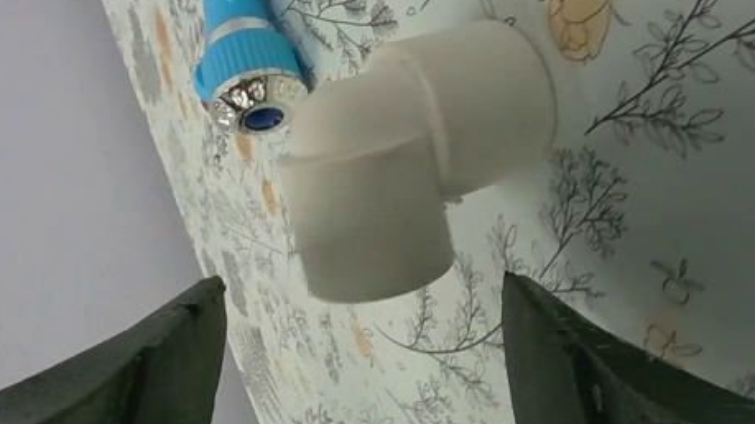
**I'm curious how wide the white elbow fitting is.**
I'd say 6.0 centimeters.

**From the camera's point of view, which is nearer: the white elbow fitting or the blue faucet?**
Pretty sure it's the white elbow fitting.

